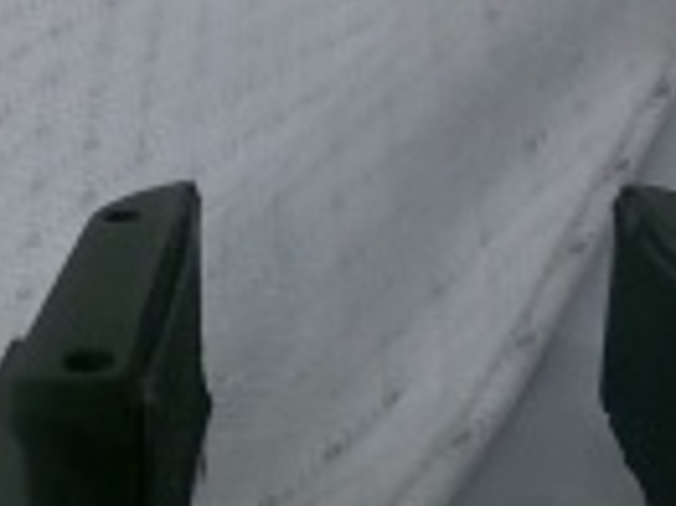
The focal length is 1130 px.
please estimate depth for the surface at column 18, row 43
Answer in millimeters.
Its depth is about 135 millimeters.
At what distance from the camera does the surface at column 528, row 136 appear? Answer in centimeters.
Depth: 12.1 centimeters.
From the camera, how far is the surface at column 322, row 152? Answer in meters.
Maybe 0.117 meters.
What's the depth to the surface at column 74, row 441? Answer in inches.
Maybe 2.8 inches.
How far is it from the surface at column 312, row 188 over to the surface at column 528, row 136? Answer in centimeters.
Straight line: 2.5 centimeters.
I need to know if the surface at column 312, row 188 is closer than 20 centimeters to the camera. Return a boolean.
true
